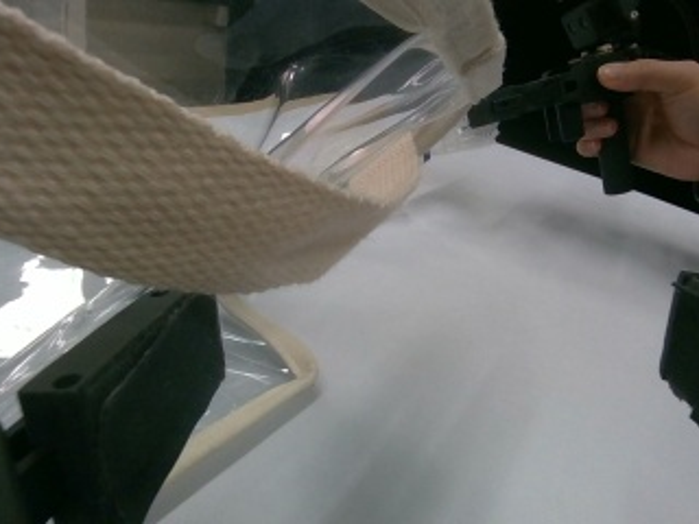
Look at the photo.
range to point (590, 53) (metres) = 0.348
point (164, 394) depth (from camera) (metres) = 0.074
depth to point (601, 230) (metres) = 0.419
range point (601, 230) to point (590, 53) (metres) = 0.157
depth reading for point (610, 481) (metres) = 0.178
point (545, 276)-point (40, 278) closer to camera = point (40, 278)
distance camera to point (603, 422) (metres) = 0.206
